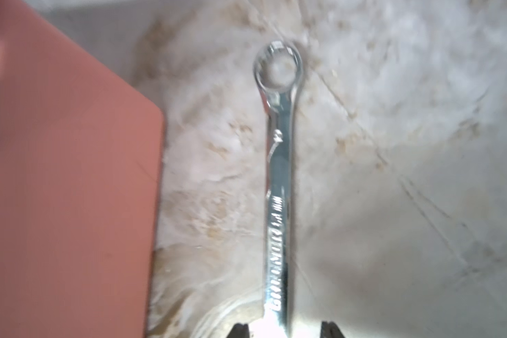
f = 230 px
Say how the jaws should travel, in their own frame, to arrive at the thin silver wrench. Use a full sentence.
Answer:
In the end effector's own frame, reaching the thin silver wrench takes a move of 6 millimeters left, 78 millimeters up and 84 millimeters forward.
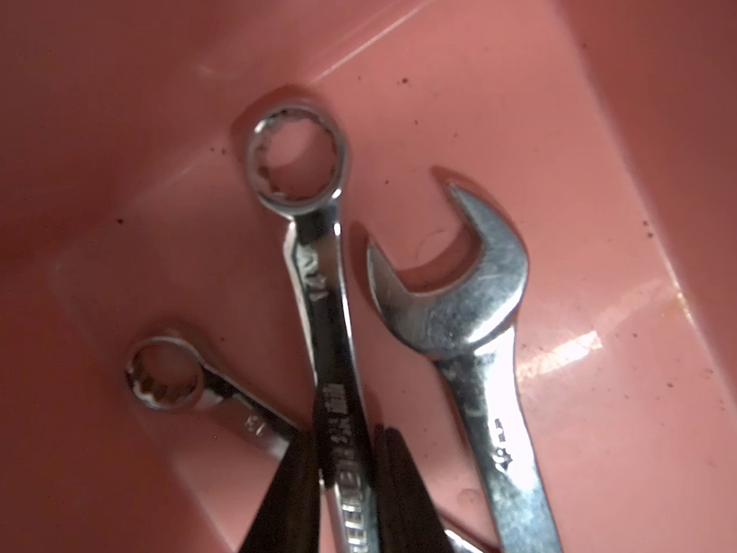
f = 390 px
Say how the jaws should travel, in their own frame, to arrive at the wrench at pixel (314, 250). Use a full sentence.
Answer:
In the end effector's own frame, reaching the wrench at pixel (314, 250) takes a move of 8 millimeters left, 46 millimeters up and 10 millimeters forward.
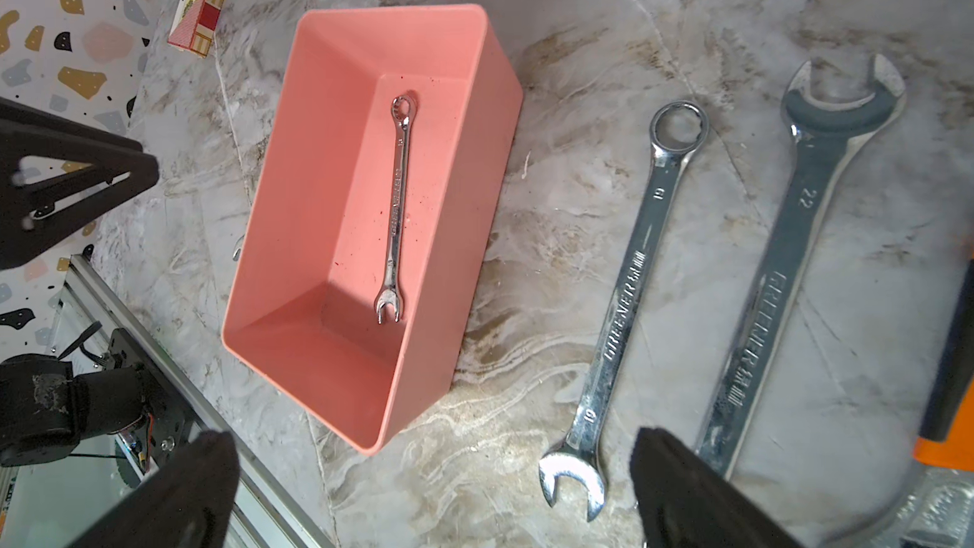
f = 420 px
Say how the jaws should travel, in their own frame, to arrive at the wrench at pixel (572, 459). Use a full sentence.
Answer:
In the end effector's own frame, reaching the wrench at pixel (572, 459) takes a move of 77 millimeters right, 139 millimeters down and 95 millimeters forward.
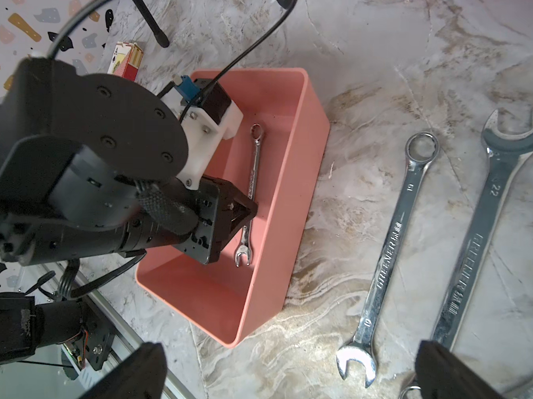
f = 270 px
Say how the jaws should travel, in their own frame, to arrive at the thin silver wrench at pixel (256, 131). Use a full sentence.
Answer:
In the end effector's own frame, reaching the thin silver wrench at pixel (256, 131) takes a move of 49 millimeters left, 12 millimeters up and 284 millimeters forward.
